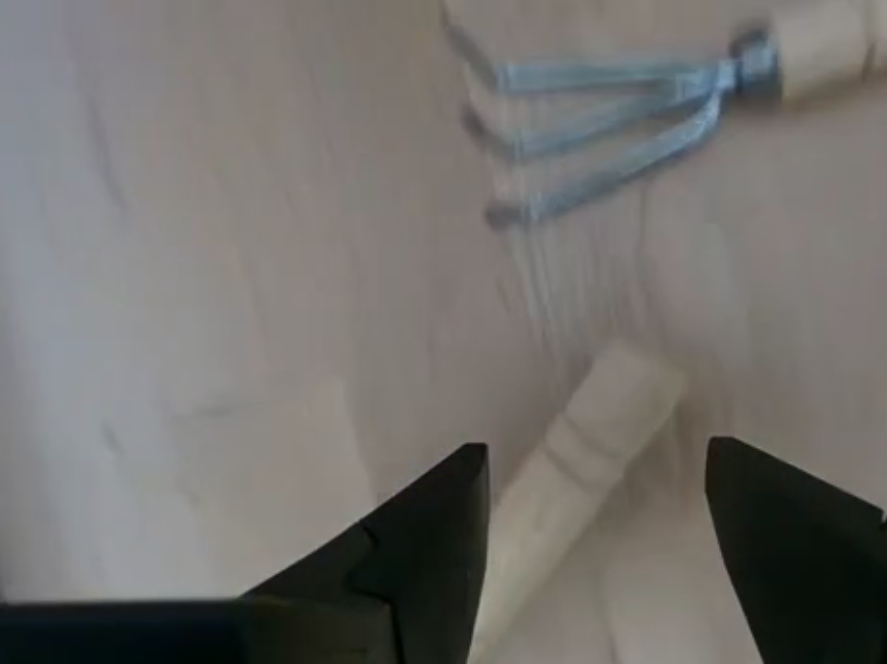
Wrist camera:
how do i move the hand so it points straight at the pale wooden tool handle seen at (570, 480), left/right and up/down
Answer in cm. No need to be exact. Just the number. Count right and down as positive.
(+0, +2)
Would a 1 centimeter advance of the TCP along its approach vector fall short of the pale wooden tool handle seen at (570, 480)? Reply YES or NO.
YES
